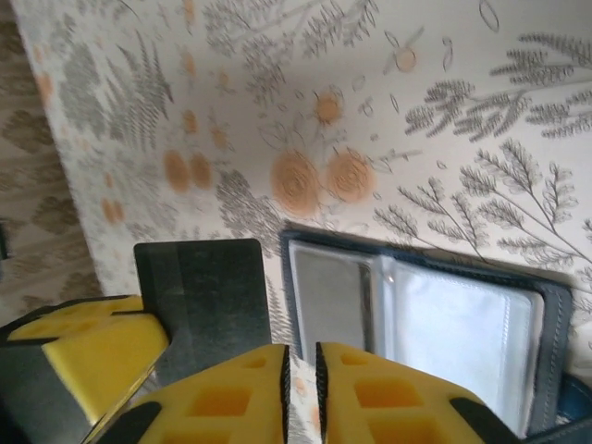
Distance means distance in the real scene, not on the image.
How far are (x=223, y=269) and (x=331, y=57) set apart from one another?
0.393ft

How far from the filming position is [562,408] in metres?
0.152

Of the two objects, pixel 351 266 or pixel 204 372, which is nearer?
pixel 204 372

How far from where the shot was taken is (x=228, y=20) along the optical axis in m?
0.224

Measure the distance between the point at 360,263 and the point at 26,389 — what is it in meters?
0.153

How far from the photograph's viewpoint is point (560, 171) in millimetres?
131

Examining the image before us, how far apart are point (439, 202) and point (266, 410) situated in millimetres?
133

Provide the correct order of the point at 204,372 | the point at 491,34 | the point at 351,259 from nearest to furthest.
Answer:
the point at 204,372 → the point at 491,34 → the point at 351,259

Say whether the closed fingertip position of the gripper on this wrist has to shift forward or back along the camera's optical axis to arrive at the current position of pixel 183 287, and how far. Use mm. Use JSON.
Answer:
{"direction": "forward", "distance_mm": 49}

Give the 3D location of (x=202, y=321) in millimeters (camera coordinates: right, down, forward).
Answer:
(-39, 40, 144)

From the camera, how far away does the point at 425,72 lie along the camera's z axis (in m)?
0.153

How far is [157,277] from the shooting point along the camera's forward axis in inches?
5.68

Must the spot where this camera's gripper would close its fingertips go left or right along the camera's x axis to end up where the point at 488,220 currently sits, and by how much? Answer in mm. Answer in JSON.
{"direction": "right", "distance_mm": 80}

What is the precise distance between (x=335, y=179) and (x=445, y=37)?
3.45 inches

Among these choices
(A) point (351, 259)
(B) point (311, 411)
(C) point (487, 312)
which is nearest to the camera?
(C) point (487, 312)

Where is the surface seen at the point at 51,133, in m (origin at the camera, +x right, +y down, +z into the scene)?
(-0.418, -0.149, 0.603)

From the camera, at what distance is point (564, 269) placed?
0.458 ft

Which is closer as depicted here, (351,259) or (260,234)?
(351,259)

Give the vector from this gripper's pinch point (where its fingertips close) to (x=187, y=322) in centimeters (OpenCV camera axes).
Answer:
(-4.6, 0.5, 5.3)

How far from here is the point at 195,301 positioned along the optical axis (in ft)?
0.469

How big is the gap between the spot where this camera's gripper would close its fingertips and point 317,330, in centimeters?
14.6

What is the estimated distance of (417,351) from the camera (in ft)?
0.622

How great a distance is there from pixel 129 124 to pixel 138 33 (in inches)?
3.64

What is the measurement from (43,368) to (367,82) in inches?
7.10

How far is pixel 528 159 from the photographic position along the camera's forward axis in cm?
13.7

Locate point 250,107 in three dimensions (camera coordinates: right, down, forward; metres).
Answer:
(-0.032, -0.074, 0.235)

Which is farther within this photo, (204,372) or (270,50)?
(270,50)
